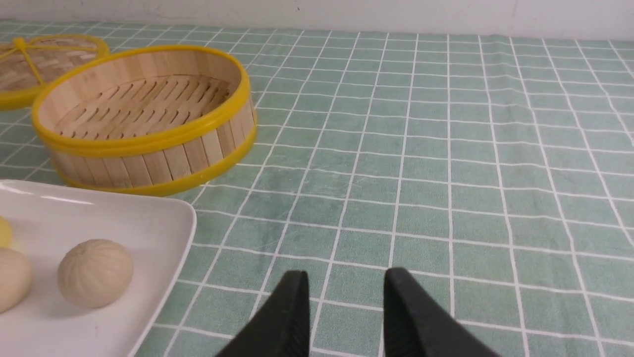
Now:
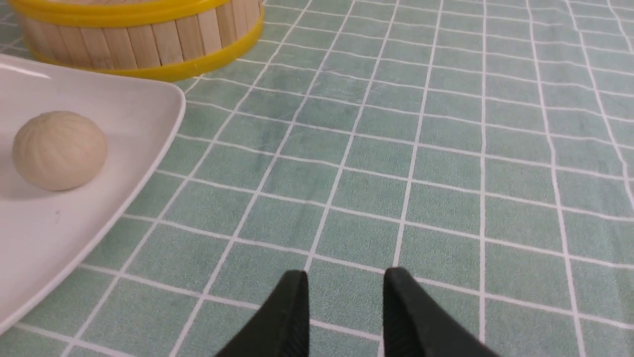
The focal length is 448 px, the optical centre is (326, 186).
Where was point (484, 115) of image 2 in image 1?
[450, 200]
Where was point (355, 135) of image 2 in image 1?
[342, 229]
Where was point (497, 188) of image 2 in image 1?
[463, 270]
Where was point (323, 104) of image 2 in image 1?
[312, 201]
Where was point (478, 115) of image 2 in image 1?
[445, 201]
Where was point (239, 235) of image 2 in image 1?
hidden
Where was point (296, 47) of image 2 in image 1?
[287, 147]
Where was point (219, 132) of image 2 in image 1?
[225, 237]
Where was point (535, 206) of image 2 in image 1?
[496, 285]
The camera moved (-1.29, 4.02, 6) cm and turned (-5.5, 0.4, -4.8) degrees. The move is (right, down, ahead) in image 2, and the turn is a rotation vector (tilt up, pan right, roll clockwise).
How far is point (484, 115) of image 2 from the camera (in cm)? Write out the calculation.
Same point in image 1: (450, 200)
Lens distortion: small
With the camera's turn undone = (450, 200) rotated by (5.5, -0.4, 4.8) degrees = (447, 167)
Parallax in y = 167 − 115 = 52 px
Pixels from centre = 167 − 186 = -19 px
Depth = (focal length × move down − pixels from centre × move ahead) ÷ parallax = (448 × 4.02 − (-19) × 6) ÷ 52 = (1800.96 − (-114)) ÷ 52 = 1914.96 ÷ 52 = 36.8 cm
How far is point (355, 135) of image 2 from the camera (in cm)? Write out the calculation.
Same point in image 1: (342, 229)
Lens distortion: small
With the camera's turn undone = (342, 229) rotated by (5.5, -0.4, 4.8) degrees = (337, 187)
Parallax in y = 187 − 135 = 52 px
Pixels from centre = 187 − 186 = 1 px
Depth = (focal length × move down − pixels from centre × move ahead) ÷ parallax = (448 × 4.02 − 1 × 6) ÷ 52 = (1800.96 − 6) ÷ 52 = 1794.96 ÷ 52 = 34.5 cm
